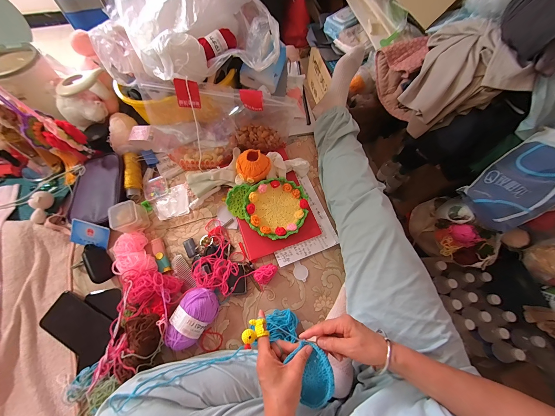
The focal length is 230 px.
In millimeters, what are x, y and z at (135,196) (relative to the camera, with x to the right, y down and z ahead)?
(-340, -28, 561)

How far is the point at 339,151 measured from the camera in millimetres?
590

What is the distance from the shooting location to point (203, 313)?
0.45 m

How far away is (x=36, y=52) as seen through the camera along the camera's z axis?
570mm

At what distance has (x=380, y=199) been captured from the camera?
492mm

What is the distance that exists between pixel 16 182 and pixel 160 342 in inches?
22.77

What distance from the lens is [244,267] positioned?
517 mm

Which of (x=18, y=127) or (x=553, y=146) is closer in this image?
(x=18, y=127)

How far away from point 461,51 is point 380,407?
0.86 m

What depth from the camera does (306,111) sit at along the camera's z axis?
27.44 inches

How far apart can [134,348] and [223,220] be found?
0.953 ft

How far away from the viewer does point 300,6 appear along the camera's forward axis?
1334mm

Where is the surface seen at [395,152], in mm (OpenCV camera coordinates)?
(536, -255, 1069)

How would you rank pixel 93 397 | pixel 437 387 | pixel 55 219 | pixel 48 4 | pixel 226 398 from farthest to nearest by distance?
1. pixel 48 4
2. pixel 55 219
3. pixel 93 397
4. pixel 226 398
5. pixel 437 387

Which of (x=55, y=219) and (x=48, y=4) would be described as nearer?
(x=55, y=219)

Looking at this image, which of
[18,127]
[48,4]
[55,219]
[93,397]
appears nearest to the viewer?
[93,397]

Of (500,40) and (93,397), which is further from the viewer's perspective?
(500,40)

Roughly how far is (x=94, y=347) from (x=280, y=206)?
469mm

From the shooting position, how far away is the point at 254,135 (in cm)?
60.9

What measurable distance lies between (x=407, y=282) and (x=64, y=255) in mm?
720

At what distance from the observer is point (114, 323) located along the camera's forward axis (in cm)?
46.1

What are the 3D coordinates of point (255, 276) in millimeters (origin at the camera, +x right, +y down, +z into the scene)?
(-48, 146, 504)

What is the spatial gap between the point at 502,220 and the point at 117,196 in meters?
1.00
